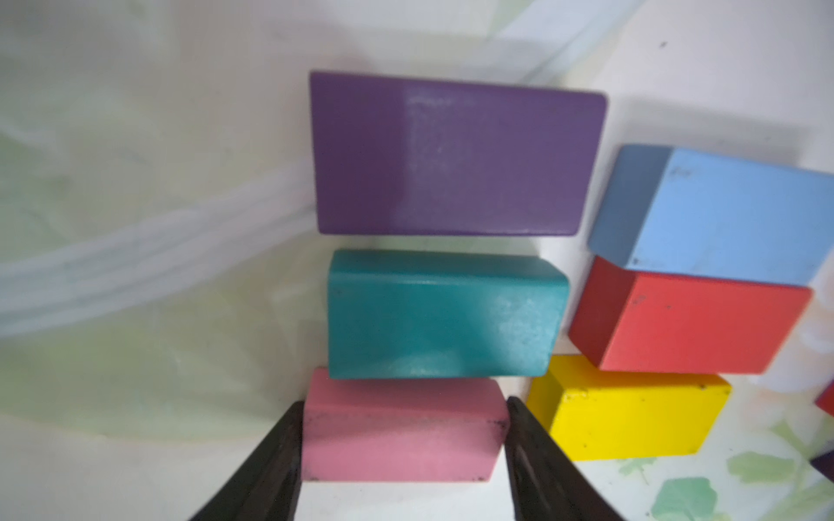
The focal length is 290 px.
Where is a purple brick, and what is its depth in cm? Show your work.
Position in the image: (441, 158)
Edges: (314, 152), (592, 168)
Apparent span = sqrt((592 - 314)^2 + (168 - 152)^2) = 278 px
True span ≈ 6.0 cm
Distance from the camera = focal length * true span / apparent span = 290 * 6.0 / 278 = 6.3 cm
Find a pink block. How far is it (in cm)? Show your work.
Position in the image: (383, 429)
Edges: (303, 423), (505, 434)
Apparent span = sqrt((505 - 303)^2 + (434 - 423)^2) = 202 px
True span ≈ 5.6 cm
Distance from the camera = focal length * true span / apparent span = 290 * 5.6 / 202 = 8.0 cm
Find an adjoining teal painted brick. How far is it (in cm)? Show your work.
Position in the image: (427, 315)
Edges: (328, 314), (562, 314)
Apparent span = 562 - 328 = 234 px
True span ≈ 5.9 cm
Distance from the camera = focal length * true span / apparent span = 290 * 5.9 / 234 = 7.3 cm
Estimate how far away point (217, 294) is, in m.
0.080
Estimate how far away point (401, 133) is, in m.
0.059
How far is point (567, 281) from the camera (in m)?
0.073
